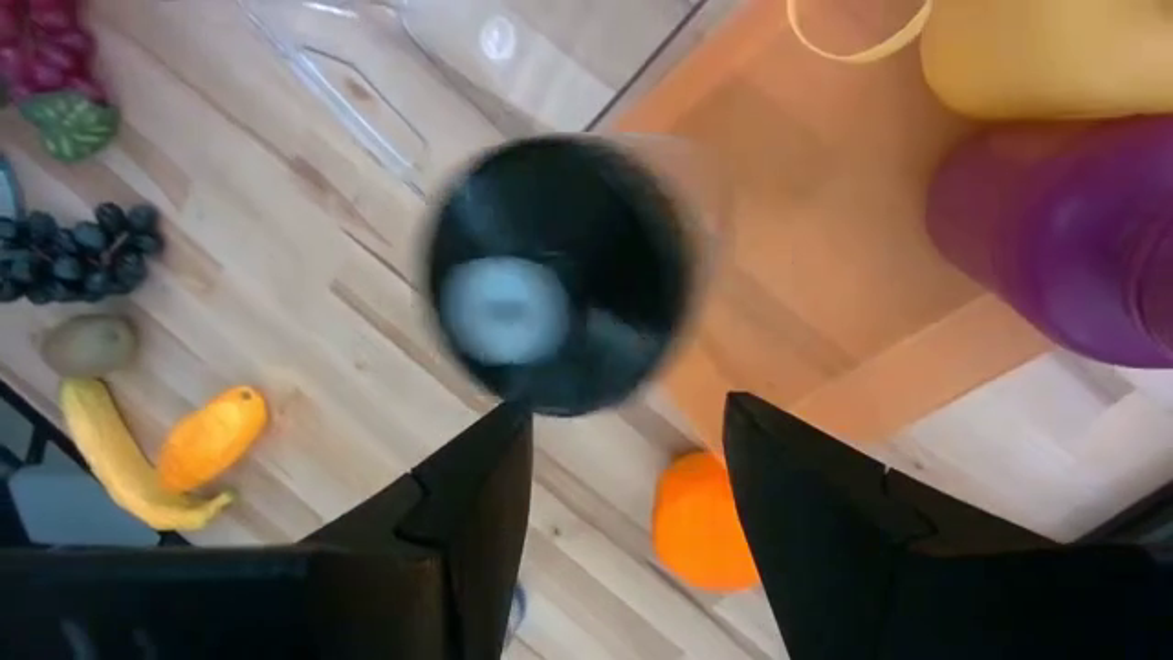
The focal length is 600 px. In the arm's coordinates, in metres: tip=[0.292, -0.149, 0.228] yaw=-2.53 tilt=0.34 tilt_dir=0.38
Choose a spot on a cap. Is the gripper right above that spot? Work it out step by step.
Cap: at (558, 275)
Going straight down, the gripper lands at: (746, 249)
Error right in the image ≈ -0.022 m
Error up in the image ≈ 0.024 m (measured in the arm's xy plane; from this camera angle, the point appears below the landing spot)
Image right, in the arm's axes = (cos(yaw), sin(yaw)) = (cos(-2.53), sin(-2.53)) = (-0.819, -0.574)
Image up, in the arm's axes = (-sin(yaw), cos(yaw)) = (0.574, -0.819)
Move = error right × image right + error up × image up = -0.022 × (-0.819, -0.574) + 0.024 × (0.574, -0.819) = (0.032, -0.007) m
New position = tip + move = (0.292, -0.149) + (0.032, -0.007) = (0.324, -0.156) m
Distance to move = √(0.032² + (-0.007)²) = 0.033 m
Lined up (within 0.02 m)? 0.033 ≥ 0.02, so no
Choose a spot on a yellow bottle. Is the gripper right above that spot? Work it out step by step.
Yellow bottle: at (1045, 54)
Going straight down, the gripper lands at: (746, 249)
Error right in the image ≈ 0.085 m
Error up in the image ≈ 0.076 m
Image right, in the arm's axes = (cos(yaw), sin(yaw)) = (cos(-2.53), sin(-2.53)) = (-0.819, -0.574)
Image up, in the arm's axes = (-sin(yaw), cos(yaw)) = (0.574, -0.819)
Move = error right × image right + error up × image up = 0.085 × (-0.819, -0.574) + 0.076 × (0.574, -0.819) = (-0.026, -0.111) m
New position = tip + move = (0.292, -0.149) + (-0.026, -0.111) = (0.266, -0.260) m
Distance to move = √((-0.026)² + (-0.111)²) = 0.114 m
Lined up (within 0.02 m)? 0.114 ≥ 0.02, so no
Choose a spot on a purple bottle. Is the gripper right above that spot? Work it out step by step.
Purple bottle: at (1052, 239)
Going straight down, the gripper lands at: (746, 249)
Error right in the image ≈ 0.092 m
Error up in the image ≈ 0.027 m
Image right, in the arm's axes = (cos(yaw), sin(yaw)) = (cos(-2.53), sin(-2.53)) = (-0.819, -0.574)
Image up, in the arm's axes = (-sin(yaw), cos(yaw)) = (0.574, -0.819)
Move = error right × image right + error up × image up = 0.092 × (-0.819, -0.574) + 0.027 × (0.574, -0.819) = (-0.060, -0.075) m
New position = tip + move = (0.292, -0.149) + (-0.060, -0.075) = (0.232, -0.224) m
Distance to move = √((-0.060)² + (-0.075)²) = 0.096 m
Lined up (within 0.02 m)? 0.096 ≥ 0.02, so no
